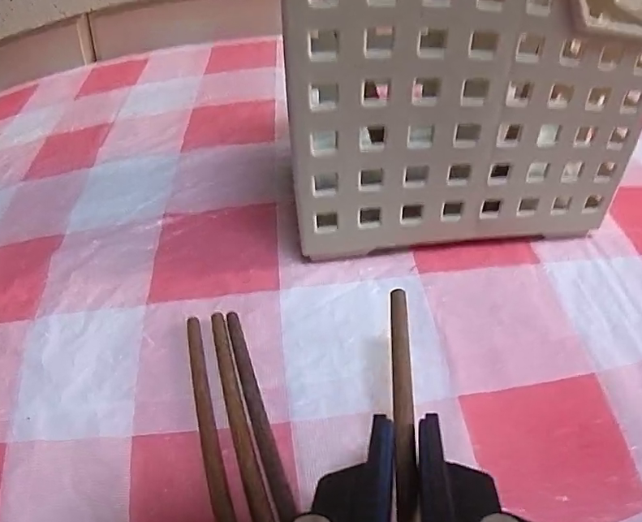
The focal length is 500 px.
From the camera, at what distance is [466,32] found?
14.3 centimetres

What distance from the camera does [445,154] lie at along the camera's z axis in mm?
177

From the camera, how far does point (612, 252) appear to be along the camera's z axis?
0.21 m

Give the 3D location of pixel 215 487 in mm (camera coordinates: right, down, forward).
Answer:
(-35, 68, 141)

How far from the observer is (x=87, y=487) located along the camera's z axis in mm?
144

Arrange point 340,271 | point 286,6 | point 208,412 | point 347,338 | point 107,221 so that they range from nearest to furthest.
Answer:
point 286,6 < point 208,412 < point 347,338 < point 340,271 < point 107,221

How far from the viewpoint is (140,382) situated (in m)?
0.17

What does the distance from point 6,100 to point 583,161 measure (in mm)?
468

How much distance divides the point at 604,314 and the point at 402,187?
0.10 meters

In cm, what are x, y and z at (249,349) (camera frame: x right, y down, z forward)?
(-2.7, 3.2, 18.1)

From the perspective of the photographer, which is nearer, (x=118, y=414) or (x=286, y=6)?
(x=286, y=6)

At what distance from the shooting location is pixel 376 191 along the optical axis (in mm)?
187

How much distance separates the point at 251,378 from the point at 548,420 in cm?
10.4

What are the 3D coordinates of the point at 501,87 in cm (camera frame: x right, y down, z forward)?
(6.0, -6.1, 15.8)

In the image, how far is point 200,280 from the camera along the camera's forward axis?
0.21m

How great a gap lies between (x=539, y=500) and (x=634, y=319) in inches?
3.78

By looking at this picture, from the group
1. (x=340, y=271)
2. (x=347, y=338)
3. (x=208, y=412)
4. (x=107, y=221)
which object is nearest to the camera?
(x=208, y=412)

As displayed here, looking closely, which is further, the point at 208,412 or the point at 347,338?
the point at 347,338

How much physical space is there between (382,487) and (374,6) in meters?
0.13

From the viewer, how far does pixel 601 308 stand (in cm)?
18.6

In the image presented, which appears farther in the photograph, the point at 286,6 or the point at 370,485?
the point at 286,6

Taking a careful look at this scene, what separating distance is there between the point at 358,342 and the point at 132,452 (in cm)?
9.0

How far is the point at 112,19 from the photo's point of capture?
1.260ft
